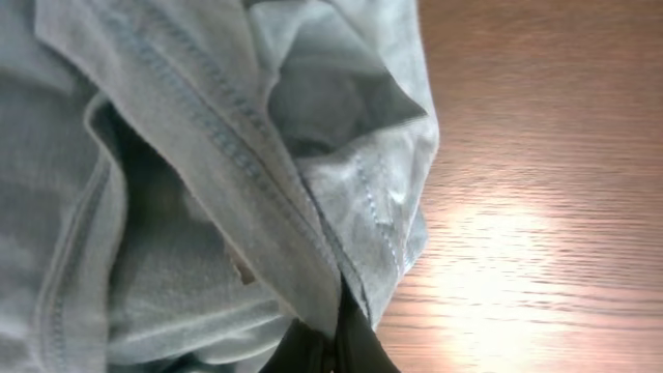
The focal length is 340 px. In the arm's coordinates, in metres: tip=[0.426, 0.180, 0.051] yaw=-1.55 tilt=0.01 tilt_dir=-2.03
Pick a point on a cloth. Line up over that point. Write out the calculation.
Cloth: pixel (220, 123)
Going straight down, the gripper lands at: (327, 210)
Offset right in the image ~ -0.033 m
Offset up in the image ~ 0.046 m
Image right, in the arm's axes = (cos(yaw), sin(yaw)) = (cos(-1.55), sin(-1.55)) = (0.021, -1.000)
Image up, in the arm's axes = (-sin(yaw), cos(yaw)) = (1.000, 0.021)
Move = offset right * image right + offset up * image up = -0.033 * (0.021, -1.000) + 0.046 * (1.000, 0.021) = (0.045, 0.034) m
Target = tip + move = (0.426, 0.180) + (0.045, 0.034) = (0.471, 0.214) m
Distance to move = sqrt(0.045**2 + 0.034**2) = 0.056 m
Lined up already (within 0.02 m)? 0.056 >= 0.02, so no
